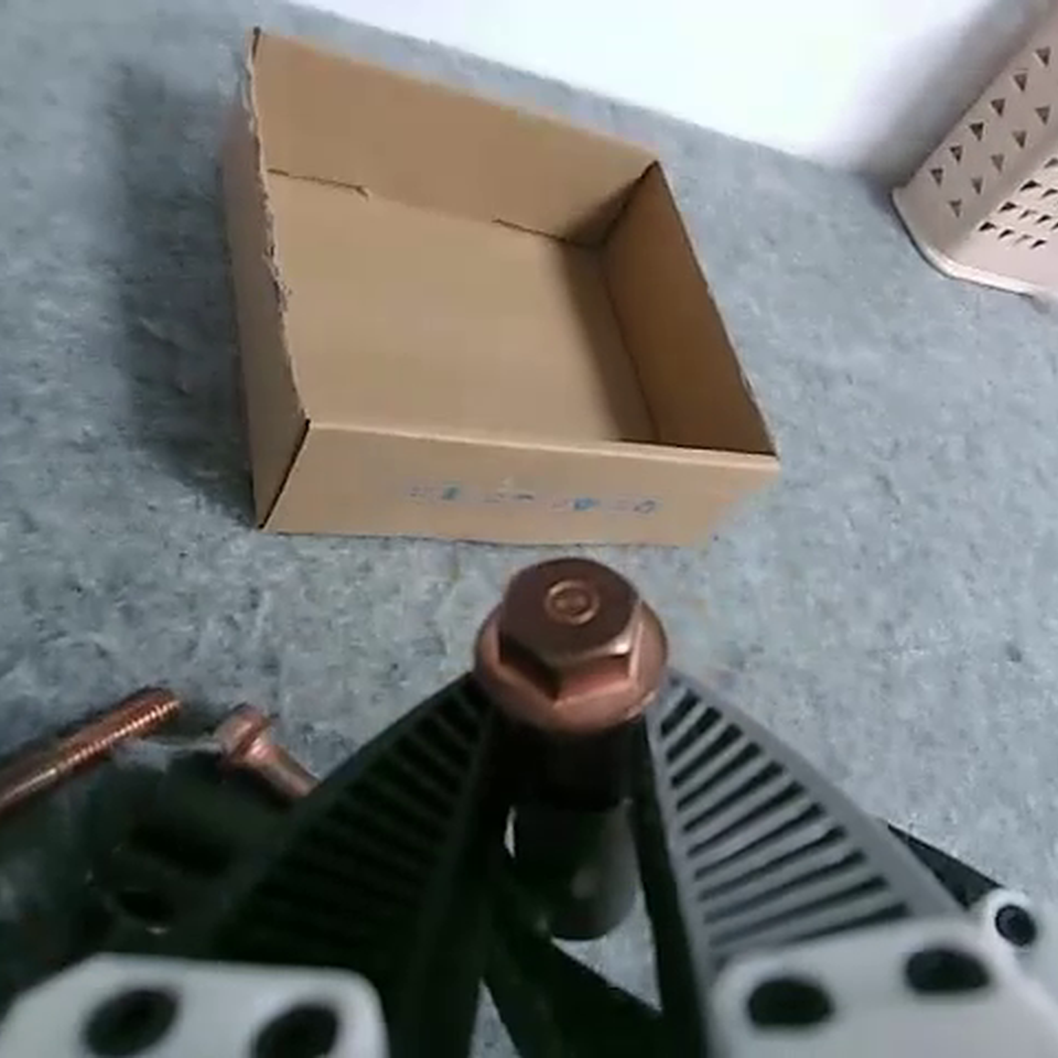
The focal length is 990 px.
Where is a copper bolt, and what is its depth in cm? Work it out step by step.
Pixel: (569, 655)
Opposite edges: (500, 605), (650, 698)
Size in pixels = sqrt((650 - 500)^2 + (698 - 605)^2) = 176 px
True size ≈ 2.0 cm
Depth = focal length * true size / size in pixels = 990 * 2.0 / 176 = 11.2 cm
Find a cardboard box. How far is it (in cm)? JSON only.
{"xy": [486, 342], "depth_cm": 34.9}
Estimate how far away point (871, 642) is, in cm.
36.8
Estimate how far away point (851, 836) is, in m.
0.091
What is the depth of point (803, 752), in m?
0.323
